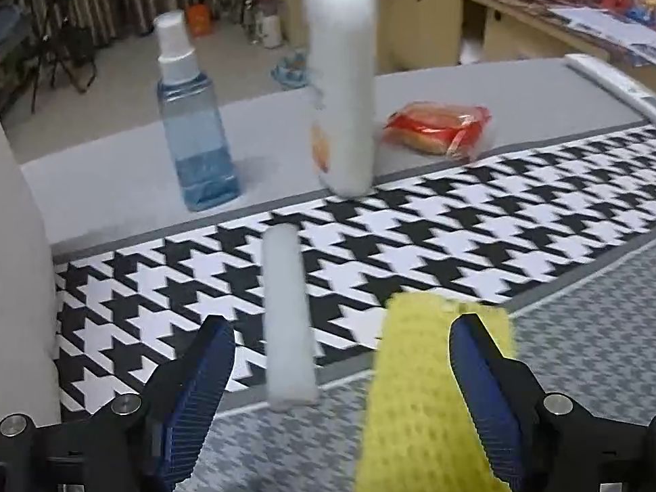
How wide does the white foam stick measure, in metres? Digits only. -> 0.024
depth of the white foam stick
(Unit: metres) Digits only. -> 0.205
